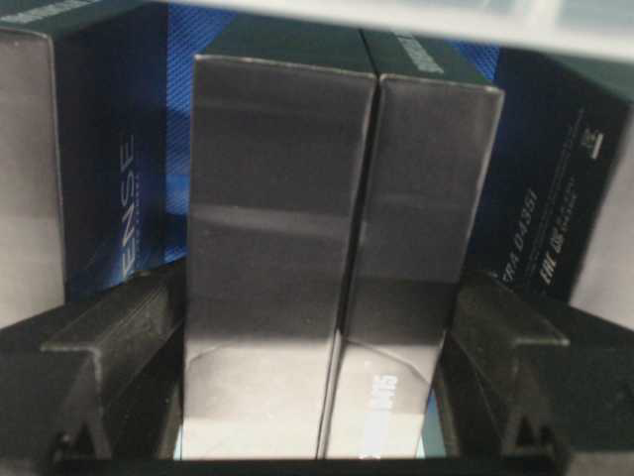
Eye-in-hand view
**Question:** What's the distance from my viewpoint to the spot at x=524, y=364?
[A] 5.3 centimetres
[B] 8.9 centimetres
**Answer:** [B] 8.9 centimetres

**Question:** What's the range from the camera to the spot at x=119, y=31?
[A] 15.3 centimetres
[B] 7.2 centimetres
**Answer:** [A] 15.3 centimetres

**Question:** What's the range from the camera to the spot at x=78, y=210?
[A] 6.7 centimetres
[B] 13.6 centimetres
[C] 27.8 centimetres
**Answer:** [B] 13.6 centimetres

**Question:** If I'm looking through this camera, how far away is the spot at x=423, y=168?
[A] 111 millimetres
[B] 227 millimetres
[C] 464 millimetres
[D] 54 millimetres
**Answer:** [A] 111 millimetres

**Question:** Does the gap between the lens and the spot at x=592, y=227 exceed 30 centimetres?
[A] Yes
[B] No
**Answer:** [B] No

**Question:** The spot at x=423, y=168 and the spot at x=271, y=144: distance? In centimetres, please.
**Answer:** 2.6 centimetres

